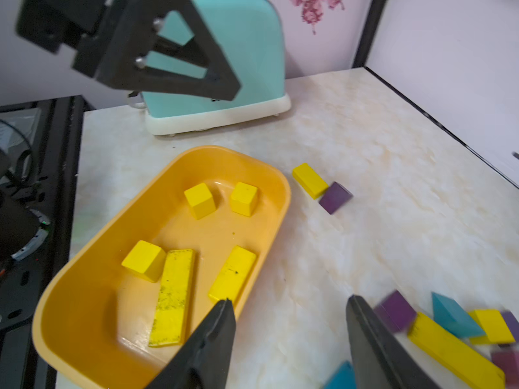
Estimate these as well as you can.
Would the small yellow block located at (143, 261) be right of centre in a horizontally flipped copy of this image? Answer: yes
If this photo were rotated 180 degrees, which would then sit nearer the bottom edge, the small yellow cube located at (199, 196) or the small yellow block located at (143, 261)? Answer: the small yellow cube
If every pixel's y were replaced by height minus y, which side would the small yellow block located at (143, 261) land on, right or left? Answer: left
